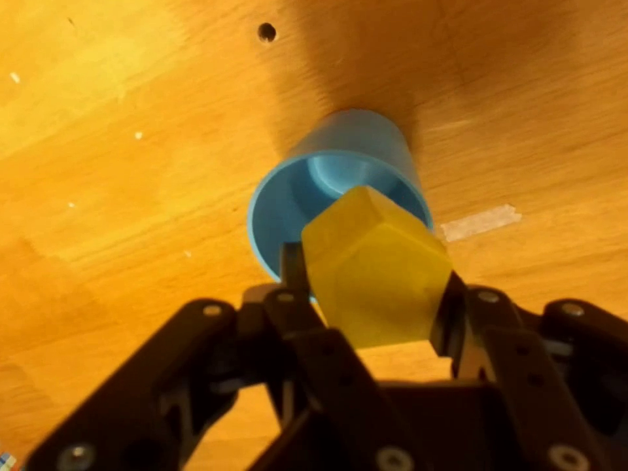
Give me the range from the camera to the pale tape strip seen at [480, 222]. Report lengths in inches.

11 in

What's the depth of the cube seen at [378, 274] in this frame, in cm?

13 cm

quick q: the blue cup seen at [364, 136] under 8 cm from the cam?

No

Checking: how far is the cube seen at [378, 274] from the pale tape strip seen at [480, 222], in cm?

15 cm

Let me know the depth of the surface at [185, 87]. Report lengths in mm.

256 mm

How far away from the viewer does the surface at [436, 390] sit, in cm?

10 cm

